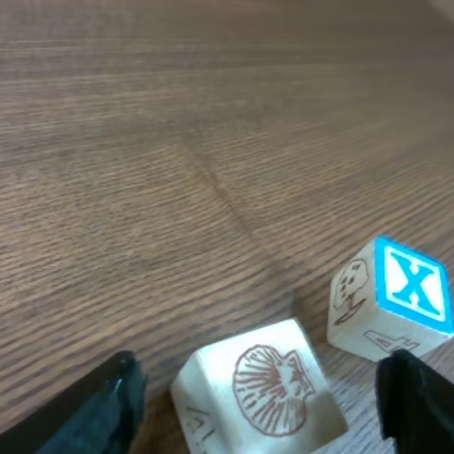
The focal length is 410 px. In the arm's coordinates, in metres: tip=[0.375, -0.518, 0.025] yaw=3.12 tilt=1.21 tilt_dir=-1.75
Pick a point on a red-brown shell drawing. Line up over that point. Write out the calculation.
Red-brown shell drawing: pixel (273, 389)
Where the gripper would land: (262, 373)
Error right in the picture: about 0.003 m
Error up in the picture: about -0.003 m
Picture right, in the arm's axes = (cos(yaw), sin(yaw)) = (cos(3.12), sin(3.12)) = (-1.000, 0.022)
Picture up, in the arm's axes = (-sin(yaw), cos(yaw)) = (-0.022, -1.000)
Move = error right * picture right + error up * picture up = 0.003 * (-1.000, 0.022) + (-0.003) * (-0.022, -1.000) = (-0.003, 0.003) m
New position = tip + move = (0.375, -0.518) + (-0.003, 0.003) = (0.372, -0.515) m
Distance to move = sqrt((-0.003)^2 + 0.003^2) = 0.004 m
Lined up before moving (within 0.02 m)? 0.004 < 0.02, so yes
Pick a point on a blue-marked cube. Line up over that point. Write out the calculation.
Blue-marked cube: pixel (390, 309)
Where the gripper would land: (262, 373)
Error right in the picture: about 0.041 m
Error up in the picture: about 0.026 m
Picture right, in the arm's axes = (cos(yaw), sin(yaw)) = (cos(3.12), sin(3.12)) = (-1.000, 0.022)
Picture up, in the arm's axes = (-sin(yaw), cos(yaw)) = (-0.022, -1.000)
Move = error right * picture right + error up * picture up = 0.041 * (-1.000, 0.022) + 0.026 * (-0.022, -1.000) = (-0.042, -0.025) m
New position = tip + move = (0.375, -0.518) + (-0.042, -0.025) = (0.333, -0.543) m
Distance to move = sqrt((-0.042)^2 + (-0.025)^2) = 0.049 m
Lined up before moving (within 0.02 m)? 0.049 >= 0.02, so no
